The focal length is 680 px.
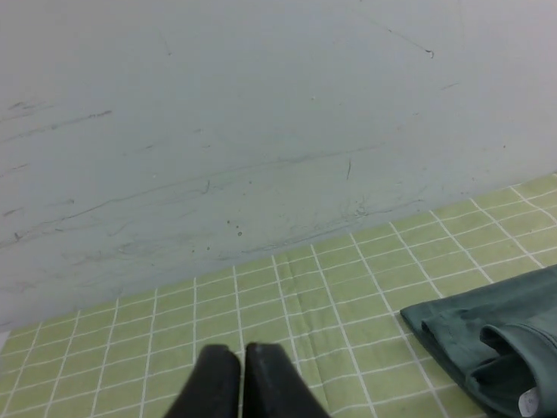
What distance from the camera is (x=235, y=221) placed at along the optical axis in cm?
80.7

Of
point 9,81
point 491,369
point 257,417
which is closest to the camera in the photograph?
point 257,417

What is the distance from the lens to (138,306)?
782 mm

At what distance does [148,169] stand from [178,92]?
0.311 ft

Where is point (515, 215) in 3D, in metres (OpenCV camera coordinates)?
(0.256, 0.008, 0.765)

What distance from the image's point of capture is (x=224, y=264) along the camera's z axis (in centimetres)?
82.5

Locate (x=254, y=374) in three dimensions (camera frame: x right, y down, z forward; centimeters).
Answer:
(-0.4, 2.5, 10.1)

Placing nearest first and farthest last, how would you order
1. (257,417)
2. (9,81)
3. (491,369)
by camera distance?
1. (257,417)
2. (491,369)
3. (9,81)

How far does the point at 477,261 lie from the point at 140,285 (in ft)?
1.269

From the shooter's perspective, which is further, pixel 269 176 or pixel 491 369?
pixel 269 176

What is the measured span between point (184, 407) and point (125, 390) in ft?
1.878

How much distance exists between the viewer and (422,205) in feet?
2.744

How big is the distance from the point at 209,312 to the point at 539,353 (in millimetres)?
361

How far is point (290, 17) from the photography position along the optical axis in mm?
719

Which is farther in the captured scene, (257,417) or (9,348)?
(9,348)

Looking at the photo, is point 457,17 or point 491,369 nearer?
point 491,369

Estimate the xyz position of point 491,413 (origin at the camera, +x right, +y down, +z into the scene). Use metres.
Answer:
(0.145, 0.140, 0.478)

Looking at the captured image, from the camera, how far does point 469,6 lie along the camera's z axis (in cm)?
75.2

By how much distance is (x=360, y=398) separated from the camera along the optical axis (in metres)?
0.540

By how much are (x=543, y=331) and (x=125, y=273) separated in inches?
19.24

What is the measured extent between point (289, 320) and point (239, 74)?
0.873 feet

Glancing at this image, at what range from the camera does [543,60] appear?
79.4 cm

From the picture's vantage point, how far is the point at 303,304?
27.36 inches
